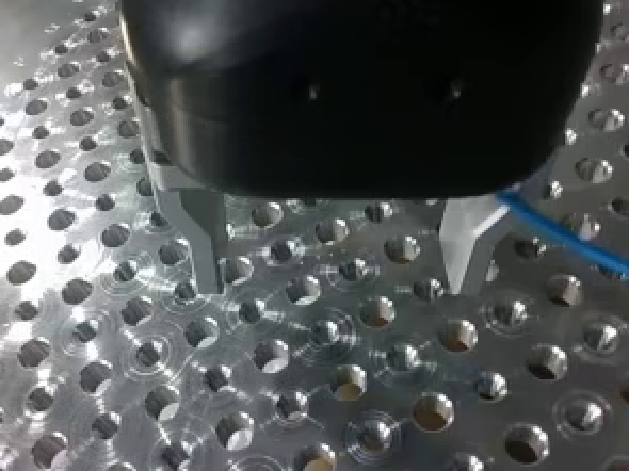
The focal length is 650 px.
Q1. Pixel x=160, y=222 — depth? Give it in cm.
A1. 19.0 centimetres

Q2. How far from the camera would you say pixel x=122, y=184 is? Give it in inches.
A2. 7.9 inches

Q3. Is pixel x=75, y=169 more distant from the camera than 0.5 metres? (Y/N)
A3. N

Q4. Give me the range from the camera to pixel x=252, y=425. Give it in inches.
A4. 5.9 inches

